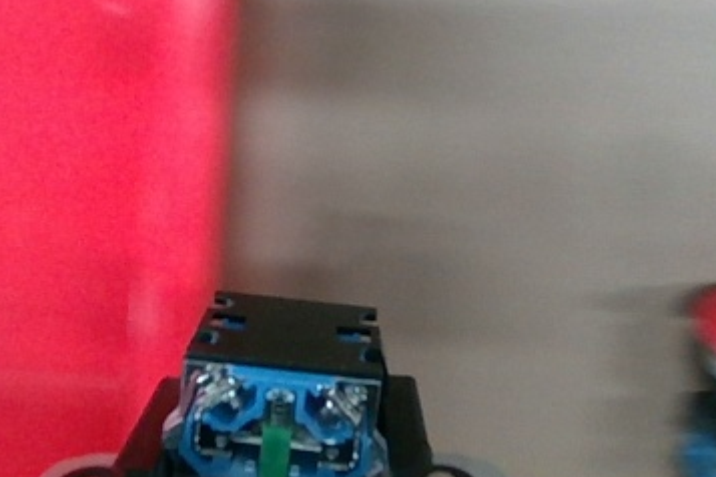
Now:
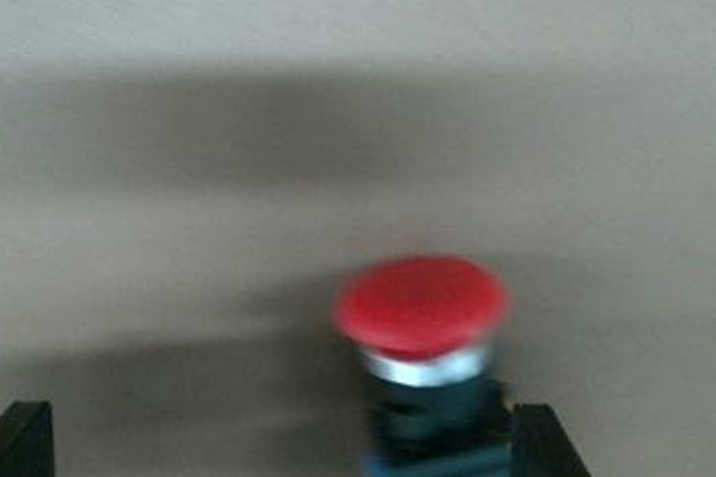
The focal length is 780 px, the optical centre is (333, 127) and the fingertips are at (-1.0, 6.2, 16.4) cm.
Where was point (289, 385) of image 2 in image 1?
[620, 368]
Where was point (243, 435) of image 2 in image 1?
[578, 400]
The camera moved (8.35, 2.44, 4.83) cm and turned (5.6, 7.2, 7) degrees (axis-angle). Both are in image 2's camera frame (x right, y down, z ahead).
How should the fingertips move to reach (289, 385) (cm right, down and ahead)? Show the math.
Same point in image 1: (620, 368)
Lens distortion: small
Corrected for the turn = (620, 368) rotated by (-5.6, -7.2, -7) degrees = (552, 411)
Disparity in x = 552 - 289 = 263 px
Pixels from centre = 552 - 333 = 219 px
Depth = (focal length * move right - pixels from centre * move ahead) / disparity = (780 * 8.35 - 219 * 4.83) / 263 = (6513 - 1057.77) / 263 = 5455.23 / 263 = 20.7 cm
Right of the camera = (x - centre x) * depth / focal length = (289 - 333) * 20.7 / 780 = -1.2 cm
Down from the camera = (y - centre y) * depth / focal length = (385 - 127) * 20.7 / 780 = 6.8 cm
Offset = (right, down, depth) - fingertips = (-1.2, 6.8, 20.7) - (-1.0, 6.2, 16.4) = (-0.2, 0.6, 4.3) cm
Would the fingertips close on that exact spot? no
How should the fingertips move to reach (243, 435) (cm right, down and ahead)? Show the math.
Same point in image 1: (578, 400)
Lens distortion: small
Corrected for the turn = (578, 400) rotated by (-5.6, -7.2, -7) degrees = (517, 451)
Disparity in x = 517 - 243 = 274 px
Pixels from centre = 517 - 333 = 184 px
Depth = (focal length * move right - pixels from centre * move ahead) / disparity = (780 * 8.35 - 184 * 4.83) / 274 = (6513 - 888.72) / 274 = 5624.28 / 274 = 20.5 cm
Right of the camera = (x - centre x) * depth / focal length = (243 - 333) * 20.5 / 780 = -2.4 cm
Down from the camera = (y - centre y) * depth / focal length = (435 - 127) * 20.5 / 780 = 8.1 cm
Offset = (right, down, depth) - fingertips = (-2.4, 8.1, 20.5) - (-1.0, 6.2, 16.4) = (-1.4, 1.9, 4.1) cm
Would the fingertips close on that exact spot? no
